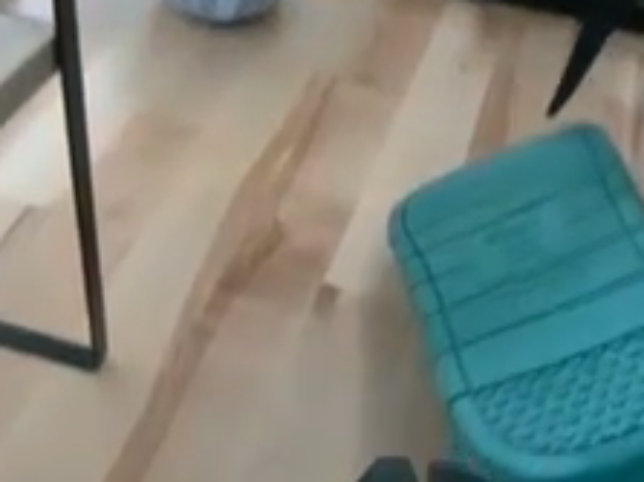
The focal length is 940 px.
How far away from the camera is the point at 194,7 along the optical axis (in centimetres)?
58.2

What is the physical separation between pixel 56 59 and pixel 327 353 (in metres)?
0.169

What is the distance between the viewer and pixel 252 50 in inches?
22.75

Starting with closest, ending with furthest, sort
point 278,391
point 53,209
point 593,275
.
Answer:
point 593,275 < point 278,391 < point 53,209

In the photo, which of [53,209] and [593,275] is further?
[53,209]

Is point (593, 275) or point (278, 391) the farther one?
point (278, 391)

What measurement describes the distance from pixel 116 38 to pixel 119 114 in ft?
0.256

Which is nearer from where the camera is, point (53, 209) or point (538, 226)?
point (538, 226)

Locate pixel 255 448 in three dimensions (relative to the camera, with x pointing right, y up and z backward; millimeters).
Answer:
(-25, -79, -350)

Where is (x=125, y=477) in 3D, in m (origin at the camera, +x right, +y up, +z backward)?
(-0.071, -0.086, -0.335)

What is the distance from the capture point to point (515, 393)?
27.7cm

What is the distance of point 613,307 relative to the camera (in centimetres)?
28.7

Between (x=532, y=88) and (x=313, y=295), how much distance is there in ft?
0.774

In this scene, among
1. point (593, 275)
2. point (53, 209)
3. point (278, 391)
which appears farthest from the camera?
point (53, 209)

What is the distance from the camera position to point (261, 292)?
41.8 centimetres

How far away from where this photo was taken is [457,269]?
333mm

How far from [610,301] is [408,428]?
0.109m

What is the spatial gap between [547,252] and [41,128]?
0.950ft

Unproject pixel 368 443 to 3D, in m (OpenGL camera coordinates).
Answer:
(0.018, -0.079, -0.358)

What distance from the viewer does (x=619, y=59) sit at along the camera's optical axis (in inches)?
24.10

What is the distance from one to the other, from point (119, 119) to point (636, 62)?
332 mm

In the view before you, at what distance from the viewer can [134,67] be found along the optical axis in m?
0.550

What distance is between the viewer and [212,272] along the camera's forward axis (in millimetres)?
425
